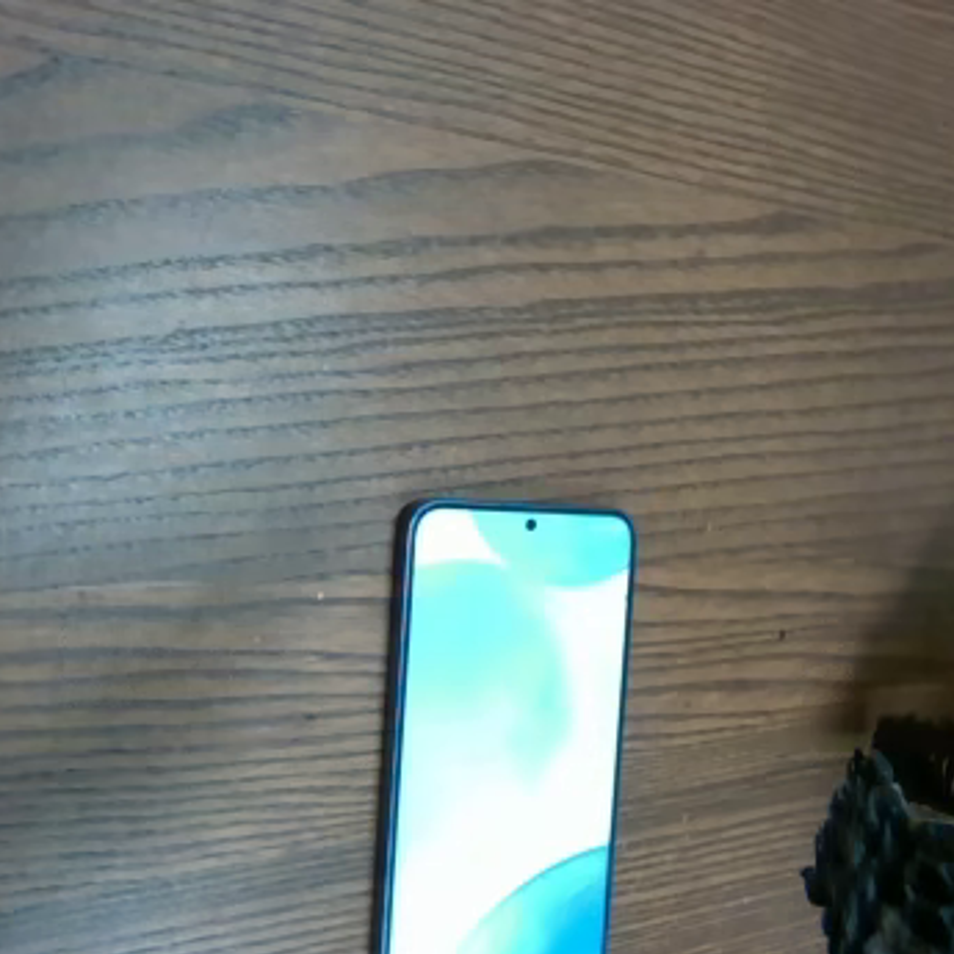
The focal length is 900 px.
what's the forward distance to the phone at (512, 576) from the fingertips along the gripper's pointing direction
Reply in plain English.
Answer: Moving straight along its axis, the tool tip reaches the level of the phone at (512, 576) after 5.7 in.
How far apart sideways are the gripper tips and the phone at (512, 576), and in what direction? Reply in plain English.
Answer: To line the gripper up with the phone at (512, 576), it needs to move 1.1 in to the right.
